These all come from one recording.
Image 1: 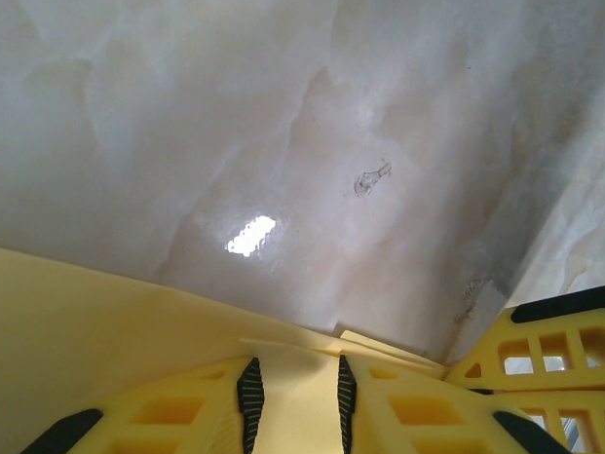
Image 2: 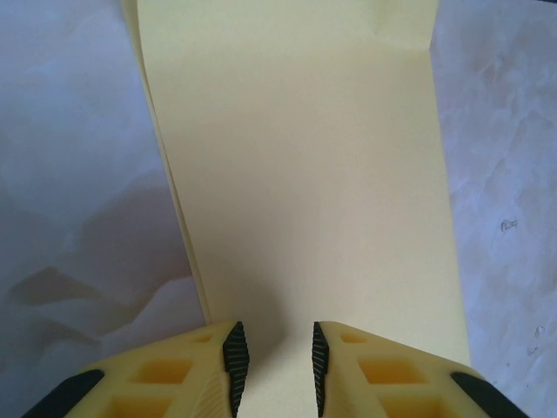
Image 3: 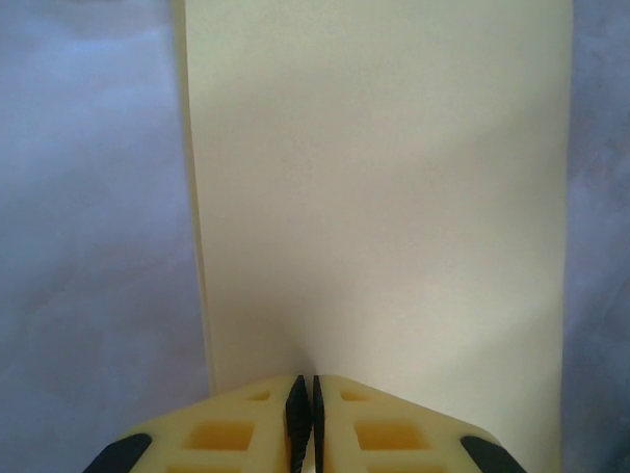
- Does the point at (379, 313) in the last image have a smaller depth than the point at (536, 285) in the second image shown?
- Yes
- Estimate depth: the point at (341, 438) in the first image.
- 11.7cm
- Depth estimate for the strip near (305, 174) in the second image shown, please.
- 10.0cm
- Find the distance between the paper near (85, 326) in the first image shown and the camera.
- 6.8cm
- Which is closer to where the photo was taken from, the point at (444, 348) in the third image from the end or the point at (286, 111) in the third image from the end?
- The point at (286, 111) in the third image from the end
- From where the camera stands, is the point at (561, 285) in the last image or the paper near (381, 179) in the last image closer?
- The paper near (381, 179) in the last image
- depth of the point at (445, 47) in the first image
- 11.0cm
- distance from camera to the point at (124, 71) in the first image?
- 6.4cm
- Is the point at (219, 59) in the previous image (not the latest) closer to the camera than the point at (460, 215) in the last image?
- Yes
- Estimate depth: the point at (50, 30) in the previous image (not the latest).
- 6.7cm
